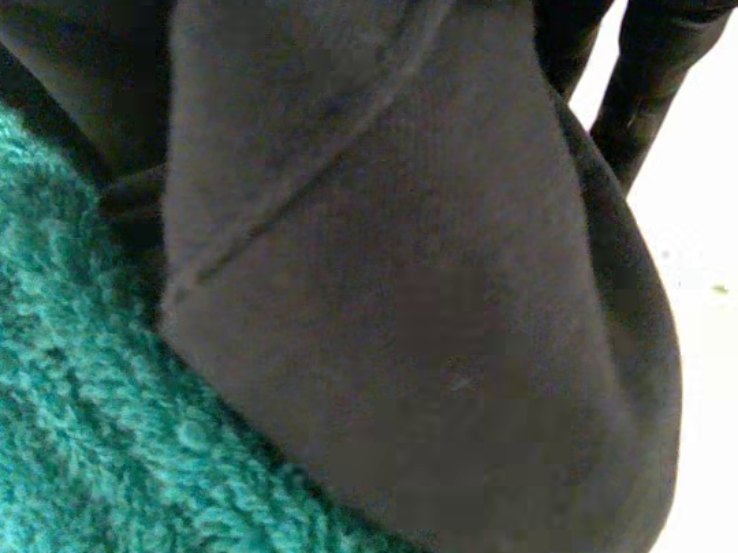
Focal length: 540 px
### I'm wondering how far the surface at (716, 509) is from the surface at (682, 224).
Close to 24.4 cm.

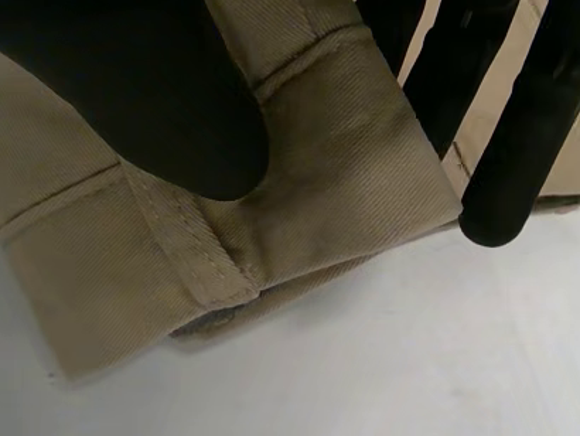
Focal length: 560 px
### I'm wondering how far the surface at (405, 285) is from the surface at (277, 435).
Close to 7.8 cm.

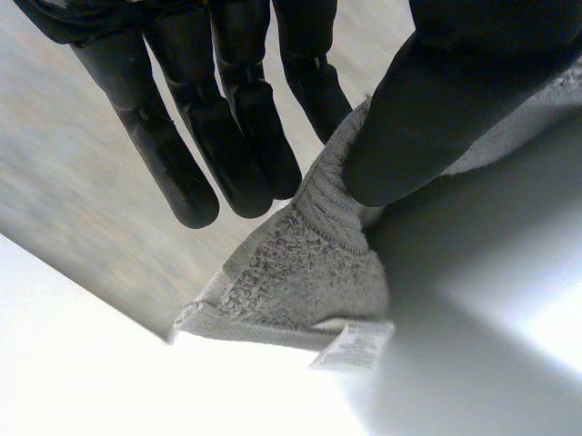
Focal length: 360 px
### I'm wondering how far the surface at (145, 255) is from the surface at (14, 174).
Close to 23.4 cm.

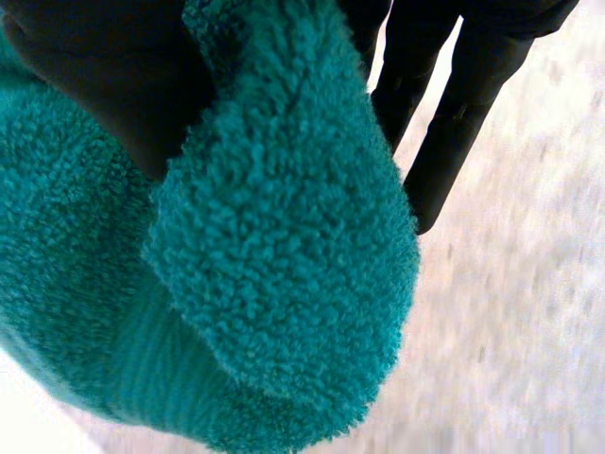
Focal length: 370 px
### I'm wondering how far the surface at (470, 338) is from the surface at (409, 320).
Close to 7.9 cm.

